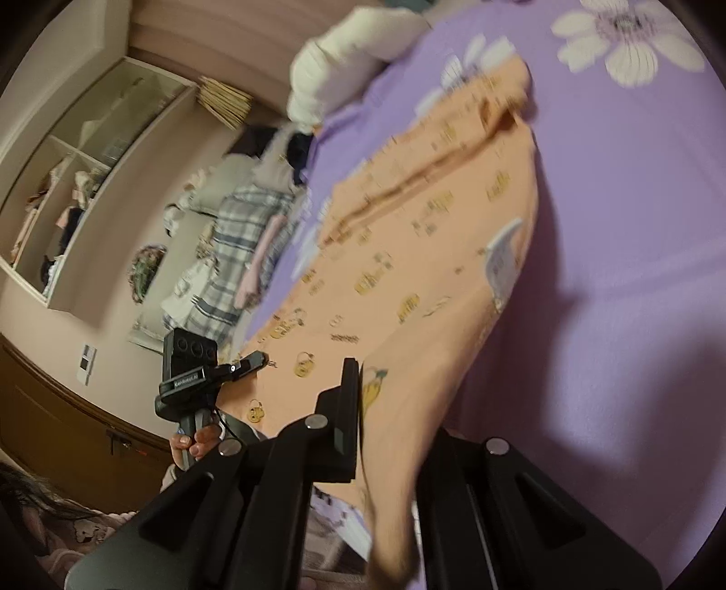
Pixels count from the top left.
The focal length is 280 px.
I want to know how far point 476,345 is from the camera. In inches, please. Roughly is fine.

4 inches

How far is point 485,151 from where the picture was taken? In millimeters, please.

201 millimeters

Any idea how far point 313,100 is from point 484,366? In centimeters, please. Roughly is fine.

74 centimeters

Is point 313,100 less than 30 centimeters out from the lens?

No

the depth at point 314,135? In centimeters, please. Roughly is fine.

79 centimeters

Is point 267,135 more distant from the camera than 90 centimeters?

Yes

